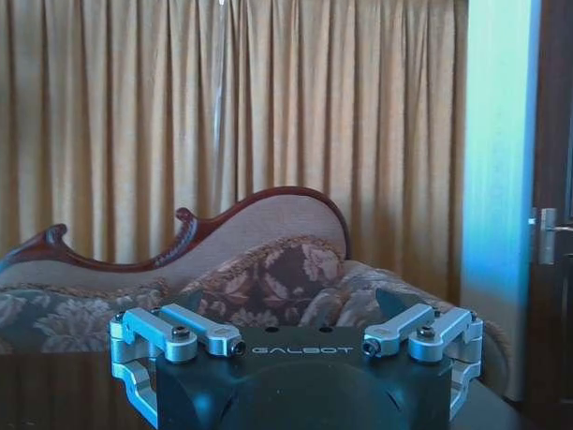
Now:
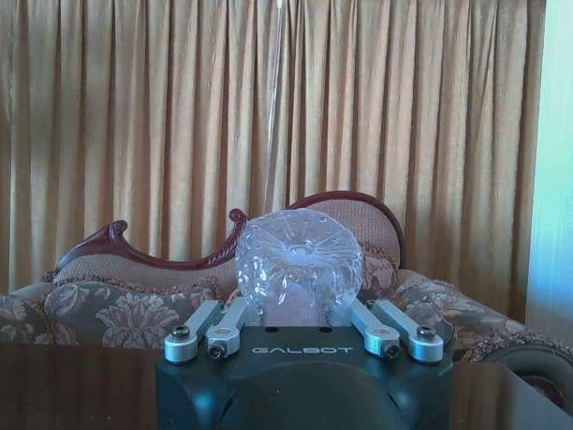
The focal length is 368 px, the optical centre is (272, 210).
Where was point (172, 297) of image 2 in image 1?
[118, 300]
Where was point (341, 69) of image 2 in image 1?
[285, 67]
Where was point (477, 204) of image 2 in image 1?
[416, 196]
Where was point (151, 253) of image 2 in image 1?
[95, 257]
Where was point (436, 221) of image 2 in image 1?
[380, 213]
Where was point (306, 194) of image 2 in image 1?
[254, 190]
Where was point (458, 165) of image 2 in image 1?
[398, 159]
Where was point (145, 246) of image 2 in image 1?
[89, 250]
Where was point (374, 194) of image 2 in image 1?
[321, 189]
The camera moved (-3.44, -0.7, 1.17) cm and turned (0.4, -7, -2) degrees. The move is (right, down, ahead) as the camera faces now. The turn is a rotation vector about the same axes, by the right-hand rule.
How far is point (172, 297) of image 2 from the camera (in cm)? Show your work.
Same point in image 1: (118, 300)
Lens distortion: small
Corrected for the turn = (118, 300) rotated by (-0.4, 7, 2) degrees = (165, 294)
Parallax in x = 165 - 172 = -7 px, too small to triangulate
Depth ≈ 151.9 cm
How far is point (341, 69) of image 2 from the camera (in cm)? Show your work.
Same point in image 1: (285, 67)
Lens distortion: small
Corrected for the turn = (285, 67) rotated by (-0.4, 7, 2) degrees = (335, 69)
Parallax in x = 335 - 341 = -6 px, too small to triangulate
Depth ≈ 229.1 cm
